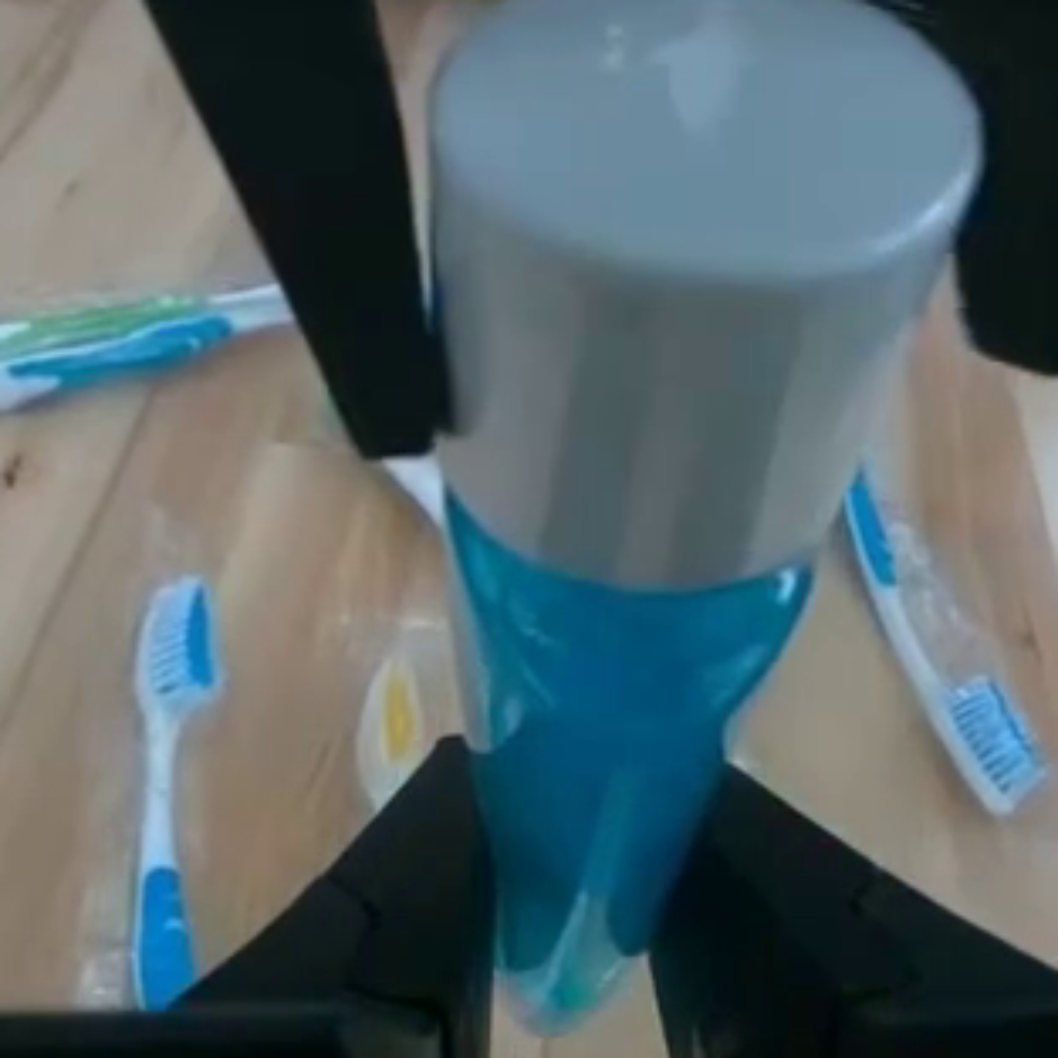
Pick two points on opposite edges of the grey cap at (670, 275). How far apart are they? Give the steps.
True size ≈ 2.0 cm
Edges: (434, 275), (934, 275)
Apparent size = 934 - 434 = 500 px
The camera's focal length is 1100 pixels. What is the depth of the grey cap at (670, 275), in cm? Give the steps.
Depth = focal length * true size / apparent size = 1100 * 2.0 / 500 = 4.4 cm
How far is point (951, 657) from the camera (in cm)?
27.6
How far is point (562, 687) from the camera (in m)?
0.060
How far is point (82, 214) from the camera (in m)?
0.334
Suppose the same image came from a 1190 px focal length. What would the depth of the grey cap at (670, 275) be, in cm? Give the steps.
Depth = focal length * true size / apparent size = 1190 * 2.0 / 500 = 4.8 cm
